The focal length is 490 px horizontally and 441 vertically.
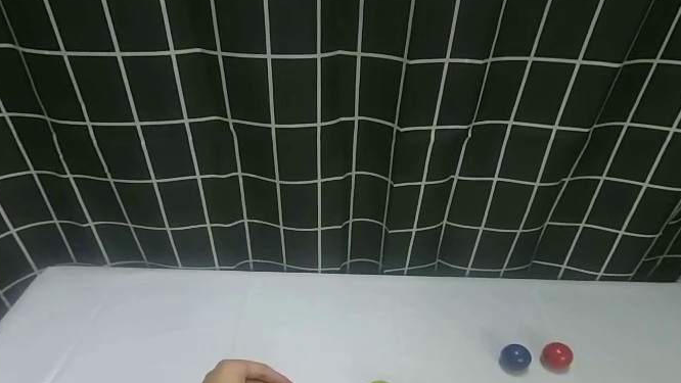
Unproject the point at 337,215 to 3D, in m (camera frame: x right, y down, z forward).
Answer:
(-0.004, 0.036, 0.658)

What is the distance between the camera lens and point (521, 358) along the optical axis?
0.545 metres

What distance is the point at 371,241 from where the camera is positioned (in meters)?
0.693

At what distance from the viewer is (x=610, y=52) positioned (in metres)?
0.543

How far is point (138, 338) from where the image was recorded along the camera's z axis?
0.573m

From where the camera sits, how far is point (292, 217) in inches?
25.59

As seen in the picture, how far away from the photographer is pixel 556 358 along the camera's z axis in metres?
0.549

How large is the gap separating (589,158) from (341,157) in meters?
0.320

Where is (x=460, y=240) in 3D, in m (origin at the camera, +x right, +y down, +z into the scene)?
(0.172, 0.078, 0.691)

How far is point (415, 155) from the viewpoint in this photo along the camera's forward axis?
598 mm

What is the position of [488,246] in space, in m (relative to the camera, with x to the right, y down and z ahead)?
(0.214, 0.088, 0.694)

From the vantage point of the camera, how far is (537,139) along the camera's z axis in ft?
1.989

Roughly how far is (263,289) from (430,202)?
0.266 m

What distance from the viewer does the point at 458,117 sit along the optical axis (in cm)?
58.1
